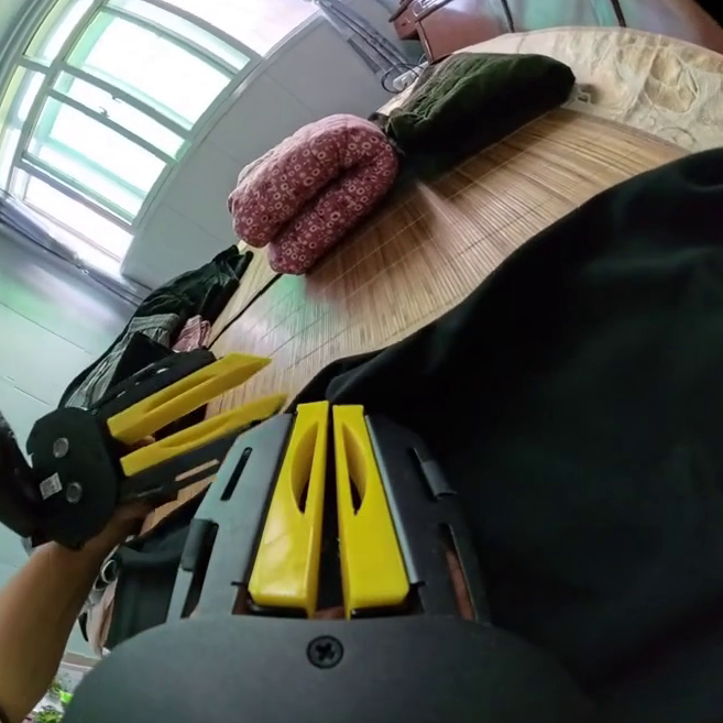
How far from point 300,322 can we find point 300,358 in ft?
0.278

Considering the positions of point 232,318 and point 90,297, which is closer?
point 232,318

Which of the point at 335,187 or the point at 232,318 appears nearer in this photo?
the point at 335,187

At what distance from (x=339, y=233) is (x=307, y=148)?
15.8 centimetres

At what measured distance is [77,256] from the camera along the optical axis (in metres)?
2.157

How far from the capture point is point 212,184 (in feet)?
6.919

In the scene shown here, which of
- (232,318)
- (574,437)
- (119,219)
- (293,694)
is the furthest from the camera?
(119,219)

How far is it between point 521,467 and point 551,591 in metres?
0.067

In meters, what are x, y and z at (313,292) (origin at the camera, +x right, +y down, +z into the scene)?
(-0.081, -0.120, 0.524)

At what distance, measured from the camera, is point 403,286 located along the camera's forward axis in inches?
14.16

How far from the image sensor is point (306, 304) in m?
0.514

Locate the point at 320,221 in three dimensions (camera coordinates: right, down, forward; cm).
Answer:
(-6.6, -24.6, 51.7)

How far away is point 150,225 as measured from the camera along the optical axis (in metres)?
2.214

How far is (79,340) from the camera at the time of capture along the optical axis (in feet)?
6.996

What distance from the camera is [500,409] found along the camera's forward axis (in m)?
0.177

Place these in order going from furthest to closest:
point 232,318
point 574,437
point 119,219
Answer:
1. point 119,219
2. point 232,318
3. point 574,437

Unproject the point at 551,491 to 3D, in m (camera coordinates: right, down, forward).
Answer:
(0.098, 0.061, 0.131)

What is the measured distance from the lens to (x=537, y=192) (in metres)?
0.298

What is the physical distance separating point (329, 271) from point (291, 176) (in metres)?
0.172

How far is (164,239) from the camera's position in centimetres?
232.9

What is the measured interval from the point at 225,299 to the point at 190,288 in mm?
195

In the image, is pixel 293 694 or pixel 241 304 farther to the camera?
pixel 241 304
